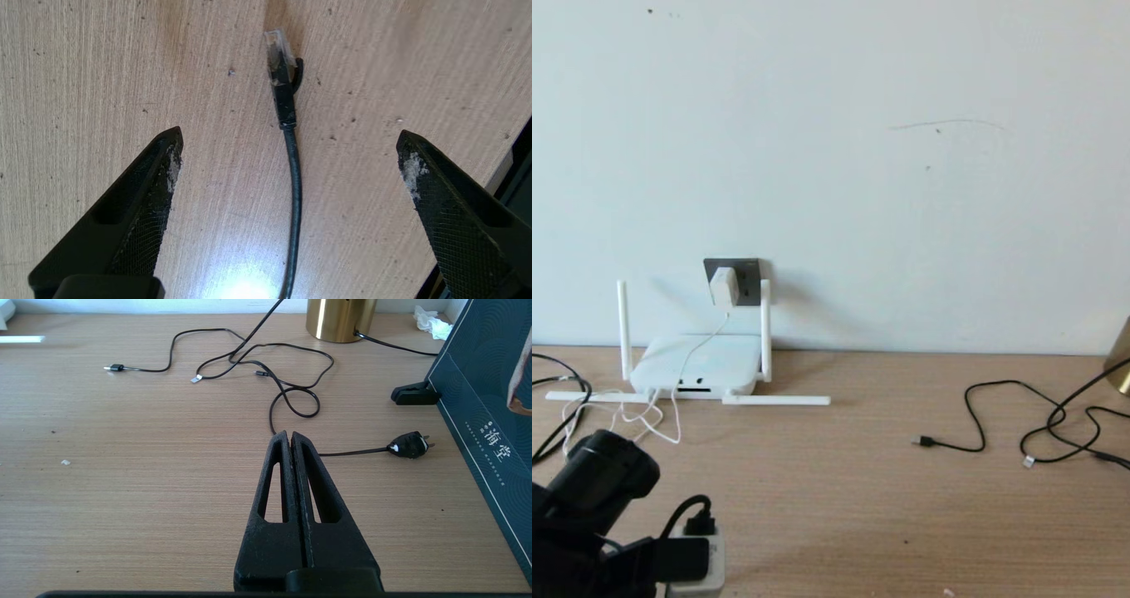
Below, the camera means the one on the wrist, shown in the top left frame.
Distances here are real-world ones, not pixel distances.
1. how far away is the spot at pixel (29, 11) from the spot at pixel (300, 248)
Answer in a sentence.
Taking depth into account, the spot at pixel (300, 248) and the spot at pixel (29, 11) are 16.9 centimetres apart.
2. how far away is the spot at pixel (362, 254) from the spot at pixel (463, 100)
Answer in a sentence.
Taking depth into account, the spot at pixel (463, 100) and the spot at pixel (362, 254) are 9.8 centimetres apart.
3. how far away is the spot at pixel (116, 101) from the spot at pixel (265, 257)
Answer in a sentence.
Taking depth into account, the spot at pixel (265, 257) and the spot at pixel (116, 101) are 11.5 centimetres apart.
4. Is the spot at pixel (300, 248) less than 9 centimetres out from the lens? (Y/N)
N
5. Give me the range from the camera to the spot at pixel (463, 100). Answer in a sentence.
In camera coordinates, the spot at pixel (463, 100) has a depth of 13.7 centimetres.
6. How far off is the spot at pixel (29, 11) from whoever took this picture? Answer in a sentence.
The camera sees the spot at pixel (29, 11) at a depth of 11.9 centimetres.
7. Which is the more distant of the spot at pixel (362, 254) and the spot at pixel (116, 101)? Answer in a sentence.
Ranking the spot at pixel (362, 254) and the spot at pixel (116, 101) by depth, the farther comes out as the spot at pixel (362, 254).
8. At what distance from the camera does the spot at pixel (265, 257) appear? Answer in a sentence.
The image puts the spot at pixel (265, 257) at a depth of 17.2 centimetres.
